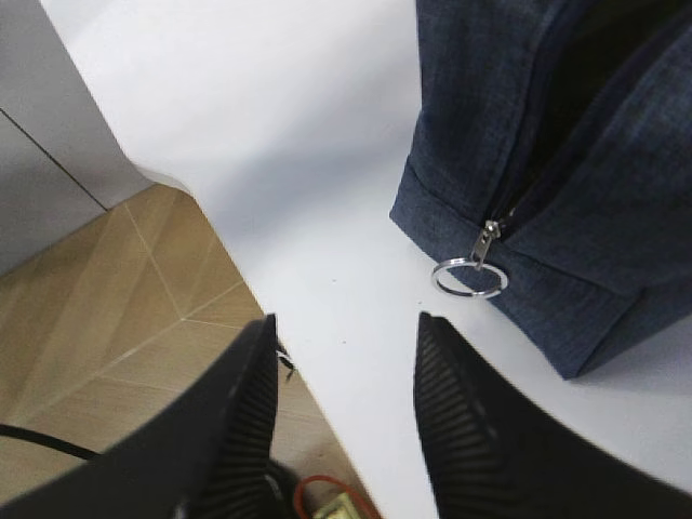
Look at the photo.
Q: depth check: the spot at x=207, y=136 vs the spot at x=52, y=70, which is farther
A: the spot at x=52, y=70
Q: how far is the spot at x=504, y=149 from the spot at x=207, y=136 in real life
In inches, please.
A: 10.5 in
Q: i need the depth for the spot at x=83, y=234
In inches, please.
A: 54.5 in
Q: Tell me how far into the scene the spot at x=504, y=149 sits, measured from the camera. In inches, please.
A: 6.4 in
